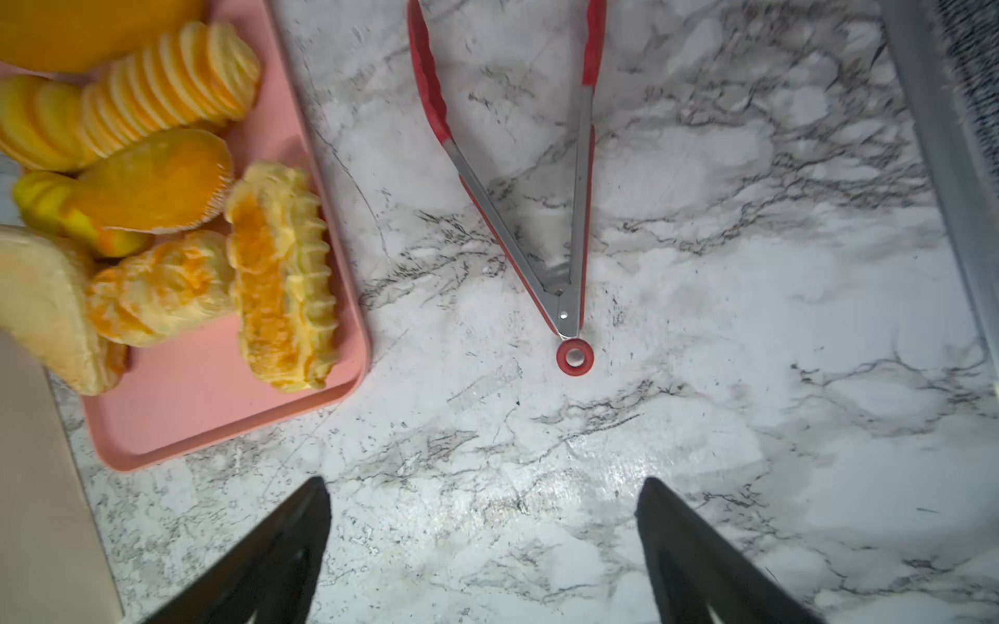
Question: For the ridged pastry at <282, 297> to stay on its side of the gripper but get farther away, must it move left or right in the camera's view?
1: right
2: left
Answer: 2

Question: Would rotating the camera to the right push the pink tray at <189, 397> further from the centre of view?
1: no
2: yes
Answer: 2

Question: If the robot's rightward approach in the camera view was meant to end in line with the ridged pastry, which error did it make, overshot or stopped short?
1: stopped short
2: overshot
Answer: 2

